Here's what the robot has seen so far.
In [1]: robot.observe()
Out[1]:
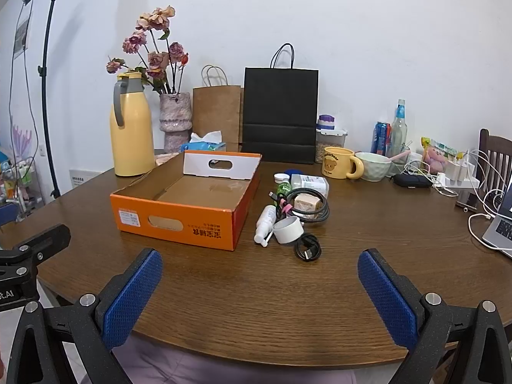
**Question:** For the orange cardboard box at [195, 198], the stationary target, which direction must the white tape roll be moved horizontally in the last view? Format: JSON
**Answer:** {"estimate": "left"}

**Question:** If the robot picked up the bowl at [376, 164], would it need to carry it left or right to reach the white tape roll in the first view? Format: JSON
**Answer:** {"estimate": "left"}

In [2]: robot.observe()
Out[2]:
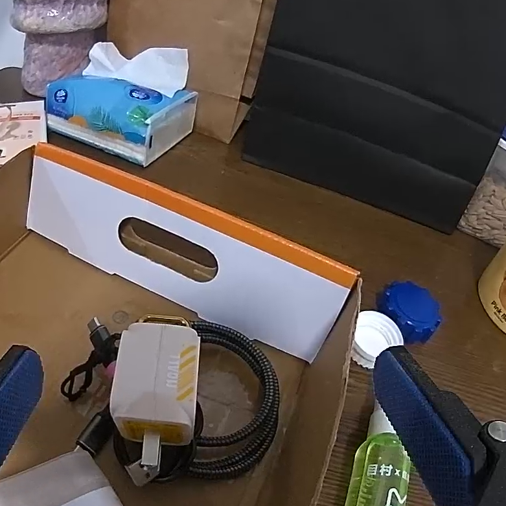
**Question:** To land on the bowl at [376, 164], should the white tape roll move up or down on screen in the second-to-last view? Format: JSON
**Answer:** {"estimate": "up"}

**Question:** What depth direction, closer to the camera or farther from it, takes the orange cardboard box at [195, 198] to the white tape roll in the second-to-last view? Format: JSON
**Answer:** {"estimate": "closer"}

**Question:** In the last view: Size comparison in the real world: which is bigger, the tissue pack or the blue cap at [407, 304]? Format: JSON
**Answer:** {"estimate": "tissue pack"}

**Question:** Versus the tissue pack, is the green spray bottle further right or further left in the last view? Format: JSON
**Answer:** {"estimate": "right"}

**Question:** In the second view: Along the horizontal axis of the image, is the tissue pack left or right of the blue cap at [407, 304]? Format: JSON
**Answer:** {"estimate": "left"}

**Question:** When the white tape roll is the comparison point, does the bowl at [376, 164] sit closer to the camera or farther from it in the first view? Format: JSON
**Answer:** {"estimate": "farther"}

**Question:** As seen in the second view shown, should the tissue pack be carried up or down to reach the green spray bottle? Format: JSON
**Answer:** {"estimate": "down"}

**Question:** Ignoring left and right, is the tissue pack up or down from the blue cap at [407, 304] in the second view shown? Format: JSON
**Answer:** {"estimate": "up"}

